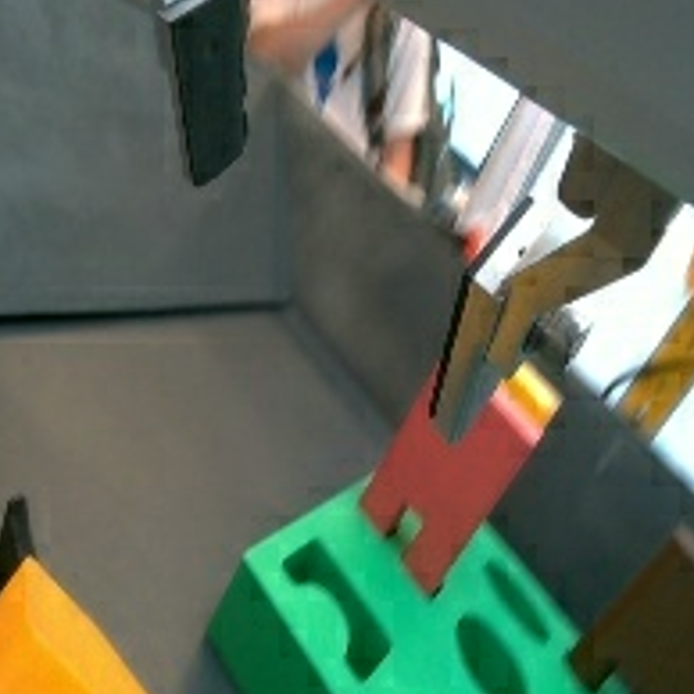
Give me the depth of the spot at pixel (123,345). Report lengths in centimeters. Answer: 41.8 cm
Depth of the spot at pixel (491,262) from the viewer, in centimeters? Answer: 11.3 cm
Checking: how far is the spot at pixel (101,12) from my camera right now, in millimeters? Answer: 448 mm
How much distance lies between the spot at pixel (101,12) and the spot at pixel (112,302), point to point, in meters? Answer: 0.183 m
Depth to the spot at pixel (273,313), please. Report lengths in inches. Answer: 24.0 in
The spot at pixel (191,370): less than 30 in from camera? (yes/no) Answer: yes
